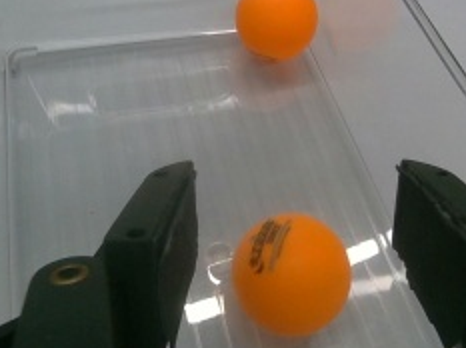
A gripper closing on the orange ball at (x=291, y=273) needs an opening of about 3.9 centimeters.
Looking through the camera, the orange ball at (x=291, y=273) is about 13.7 centimeters away.
